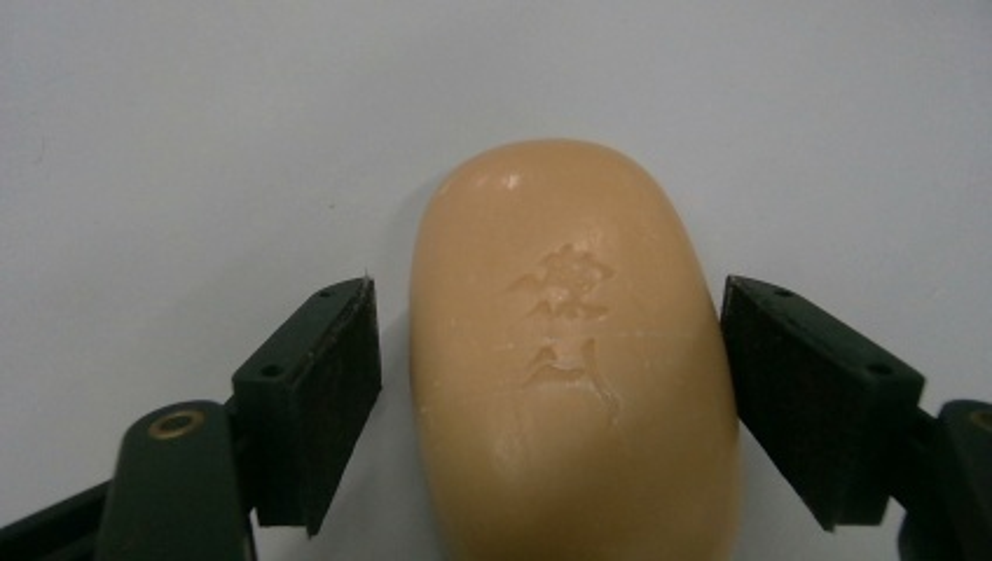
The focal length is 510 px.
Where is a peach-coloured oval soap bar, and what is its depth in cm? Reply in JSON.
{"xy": [576, 414], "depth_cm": 8.3}
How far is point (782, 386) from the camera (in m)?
0.076
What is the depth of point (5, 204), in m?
0.127
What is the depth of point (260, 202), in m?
0.126
